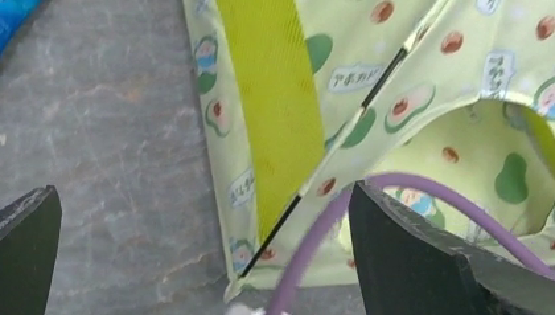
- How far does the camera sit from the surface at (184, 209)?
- 509 mm.
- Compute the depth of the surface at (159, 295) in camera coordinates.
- 470 mm.
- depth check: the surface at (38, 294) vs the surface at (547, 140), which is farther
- The surface at (547, 140).
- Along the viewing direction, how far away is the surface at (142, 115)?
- 538 mm.
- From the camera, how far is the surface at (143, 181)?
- 509 mm.
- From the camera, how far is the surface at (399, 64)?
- 372 mm.
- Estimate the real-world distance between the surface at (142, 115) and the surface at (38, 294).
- 426 mm.
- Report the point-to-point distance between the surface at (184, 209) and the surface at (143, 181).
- 45 mm.
